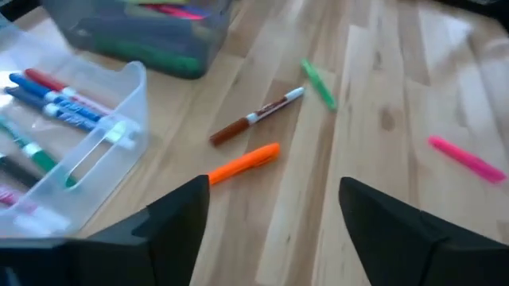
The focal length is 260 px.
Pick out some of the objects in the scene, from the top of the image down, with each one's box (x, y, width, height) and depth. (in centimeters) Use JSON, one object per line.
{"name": "light green marker", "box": [301, 59, 36, 51], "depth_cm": 33.6}
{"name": "red marker", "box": [25, 68, 87, 46], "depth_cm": 25.5}
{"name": "blue marker", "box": [10, 74, 98, 49], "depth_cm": 24.4}
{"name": "brown marker", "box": [209, 87, 96, 59], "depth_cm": 27.1}
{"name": "blue marker", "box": [5, 87, 92, 45], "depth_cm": 23.7}
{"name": "light green marker", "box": [0, 116, 76, 71], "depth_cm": 21.6}
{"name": "pink highlighter", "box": [428, 136, 79, 48], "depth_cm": 29.5}
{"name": "orange marker", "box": [208, 143, 72, 43], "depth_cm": 25.5}
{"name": "black marker", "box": [0, 153, 40, 35], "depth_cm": 20.6}

